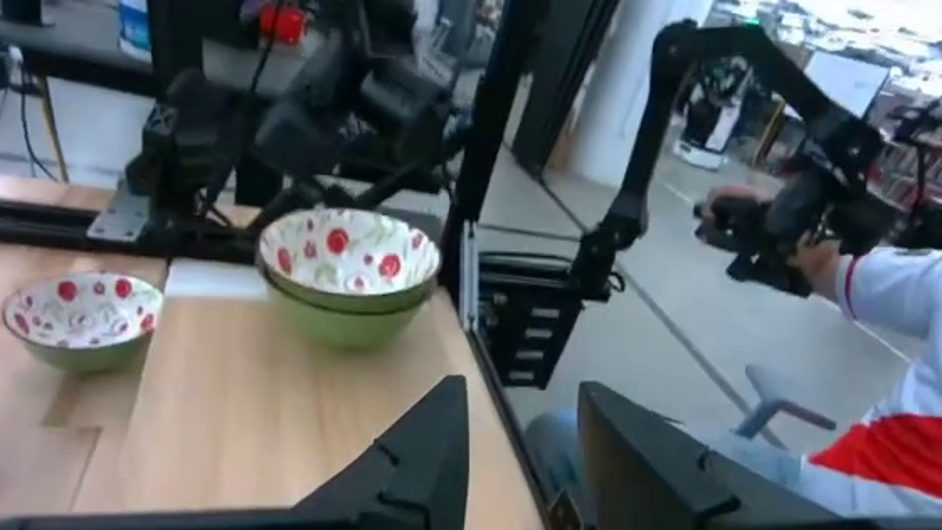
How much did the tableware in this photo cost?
Can't tell from the photo.
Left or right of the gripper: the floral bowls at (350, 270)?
Left, I think.
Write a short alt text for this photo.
Green bowls with red-patterned insides sit on a wooden surface near black robotic arms, with a person seated at the right.
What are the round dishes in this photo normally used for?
They are normally used for holding or serving food.
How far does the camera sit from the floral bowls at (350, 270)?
That's 400 mm.
